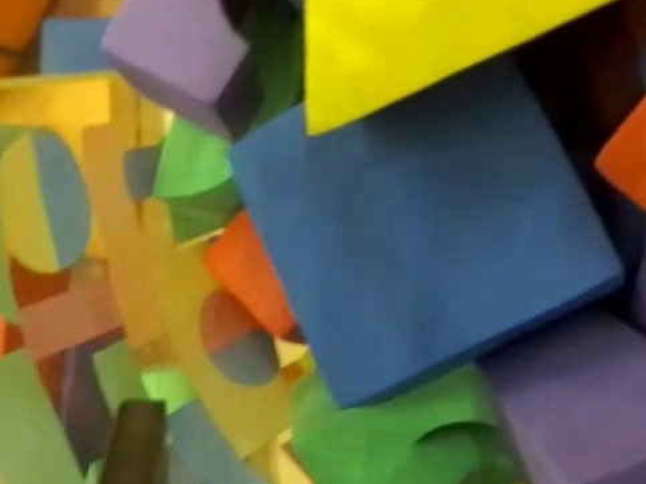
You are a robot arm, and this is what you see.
direct distance point <578, 265>–the blue block at <429, 239> ... 3.4 centimeters
point <163, 108> camera distance ... 31.0 centimeters
sensor-to-blue block at <429, 239> distance ... 23.7 centimeters
distance camera to point <578, 265> ... 22.7 centimeters
depth at point <63, 242> ... 27.0 centimeters
depth reading for point <450, 191> ... 23.7 centimeters
distance camera to point <70, 300> ... 26.9 centimeters
point <272, 56> distance from point <459, 226> ... 7.2 centimeters
